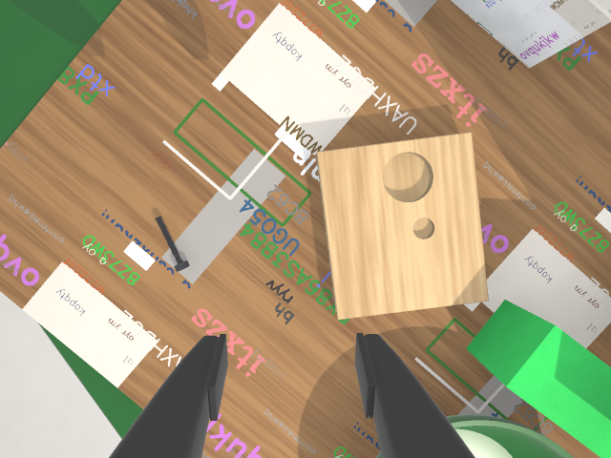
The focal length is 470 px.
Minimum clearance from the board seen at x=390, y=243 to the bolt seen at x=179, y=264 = 7.5 cm
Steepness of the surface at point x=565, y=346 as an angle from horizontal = 0 degrees
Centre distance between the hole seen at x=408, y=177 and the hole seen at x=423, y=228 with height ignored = 2.7 cm
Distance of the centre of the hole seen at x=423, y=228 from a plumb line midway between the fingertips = 6.9 cm
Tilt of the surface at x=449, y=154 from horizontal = 0 degrees
